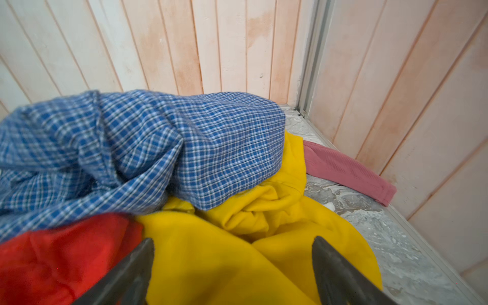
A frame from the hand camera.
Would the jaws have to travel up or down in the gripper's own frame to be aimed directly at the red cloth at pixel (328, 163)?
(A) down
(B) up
A
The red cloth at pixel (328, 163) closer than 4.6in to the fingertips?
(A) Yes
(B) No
B
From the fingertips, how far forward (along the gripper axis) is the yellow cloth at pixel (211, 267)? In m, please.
0.007m
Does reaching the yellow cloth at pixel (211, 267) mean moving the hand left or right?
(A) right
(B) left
B
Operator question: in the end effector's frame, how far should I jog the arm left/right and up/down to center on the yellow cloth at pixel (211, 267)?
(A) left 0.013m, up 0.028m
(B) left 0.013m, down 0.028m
B
